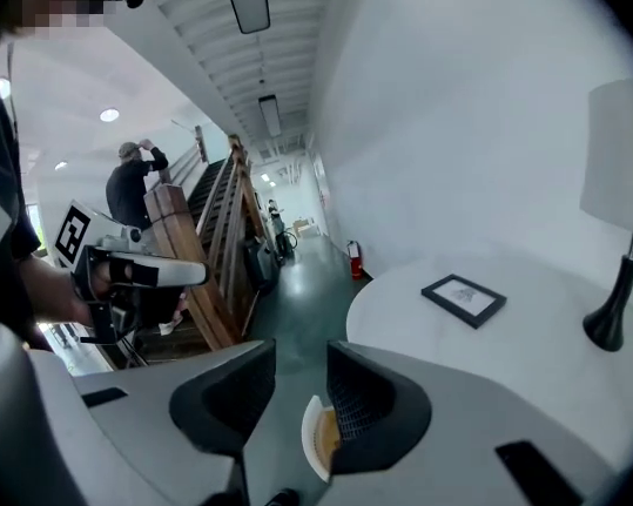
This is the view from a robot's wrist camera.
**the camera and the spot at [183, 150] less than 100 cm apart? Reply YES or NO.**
NO

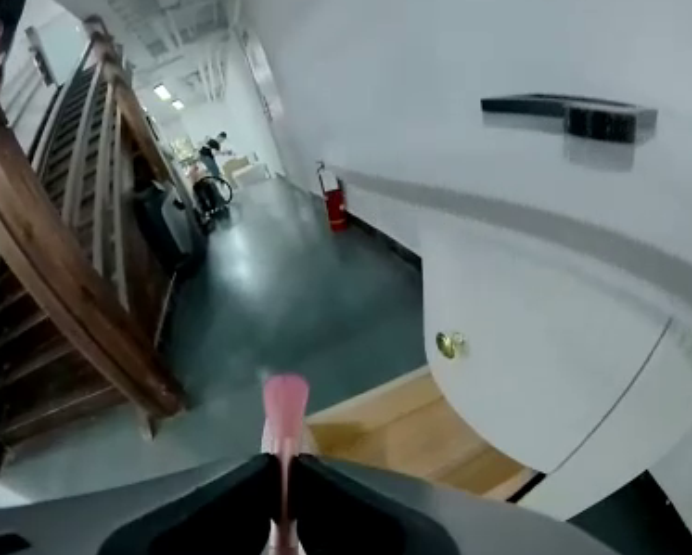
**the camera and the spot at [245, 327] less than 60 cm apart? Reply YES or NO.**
NO

